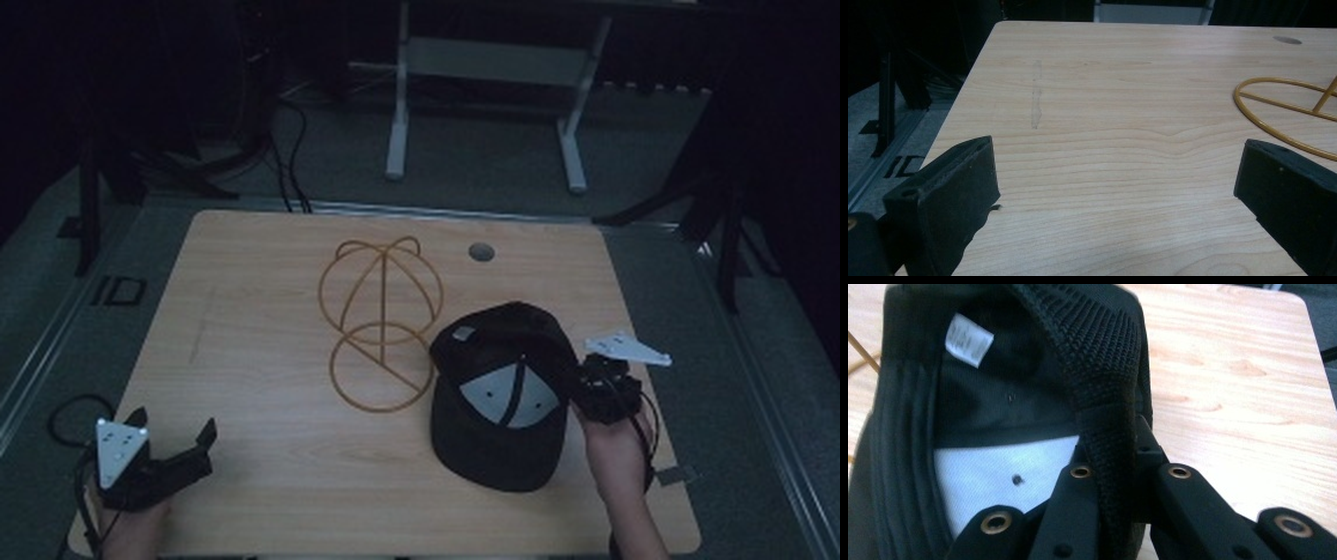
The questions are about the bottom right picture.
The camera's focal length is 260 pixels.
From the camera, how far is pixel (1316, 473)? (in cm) 21.9 centimeters
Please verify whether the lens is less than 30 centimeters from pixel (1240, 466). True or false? true
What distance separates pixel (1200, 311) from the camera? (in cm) 35.5 centimeters
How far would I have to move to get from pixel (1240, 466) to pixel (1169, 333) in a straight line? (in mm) 186 millimeters
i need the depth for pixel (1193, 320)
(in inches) 13.6 inches
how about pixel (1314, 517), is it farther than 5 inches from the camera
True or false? true
